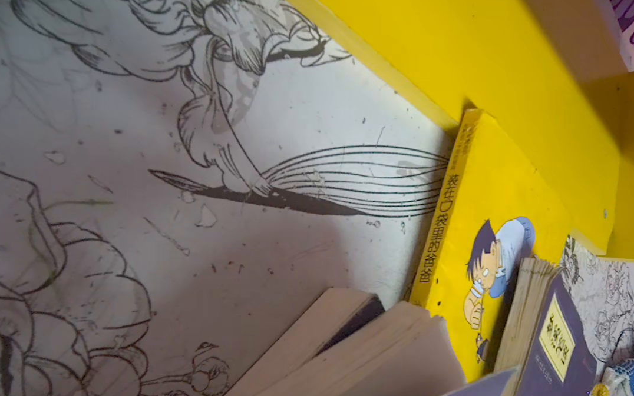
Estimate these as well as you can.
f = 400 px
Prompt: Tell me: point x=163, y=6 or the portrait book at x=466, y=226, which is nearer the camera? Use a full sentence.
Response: Comparing point x=163, y=6 and the portrait book at x=466, y=226, the smaller distance from the camera belongs to point x=163, y=6.

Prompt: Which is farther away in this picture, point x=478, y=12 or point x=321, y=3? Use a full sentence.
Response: For point x=478, y=12 versus point x=321, y=3, the deeper object is point x=478, y=12.

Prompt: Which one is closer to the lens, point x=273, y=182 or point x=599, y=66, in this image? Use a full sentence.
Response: Out of point x=273, y=182 and point x=599, y=66, closest to the camera is point x=273, y=182.

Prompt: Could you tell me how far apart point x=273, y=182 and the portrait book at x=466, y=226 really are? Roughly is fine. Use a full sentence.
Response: The distance from point x=273, y=182 to the portrait book at x=466, y=226 is 12 cm.

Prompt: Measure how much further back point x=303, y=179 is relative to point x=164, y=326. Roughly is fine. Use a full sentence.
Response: The additional distance from the camera to point x=303, y=179, beyond point x=164, y=326, is 4 cm.

